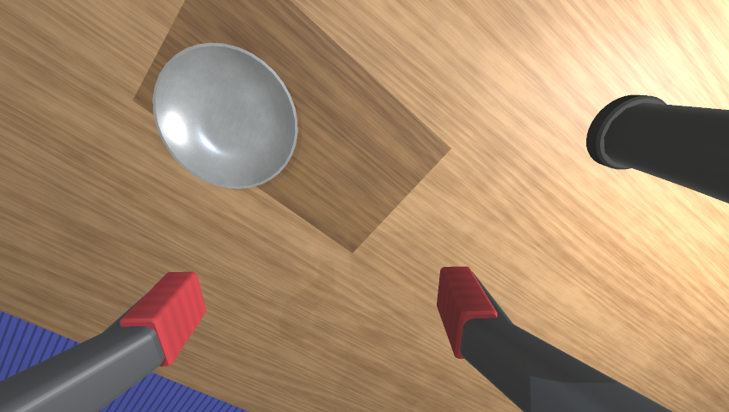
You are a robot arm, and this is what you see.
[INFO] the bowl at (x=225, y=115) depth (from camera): 0.36 meters
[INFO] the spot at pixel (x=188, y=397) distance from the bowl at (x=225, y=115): 2.04 meters
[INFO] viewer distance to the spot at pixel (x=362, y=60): 0.35 meters
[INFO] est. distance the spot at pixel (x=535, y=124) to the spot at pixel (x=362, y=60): 0.23 meters
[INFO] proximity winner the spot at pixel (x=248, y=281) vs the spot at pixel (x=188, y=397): the spot at pixel (x=248, y=281)
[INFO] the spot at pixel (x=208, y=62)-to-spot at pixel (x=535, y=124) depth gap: 0.05 meters
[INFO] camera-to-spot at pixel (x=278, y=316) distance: 0.49 meters
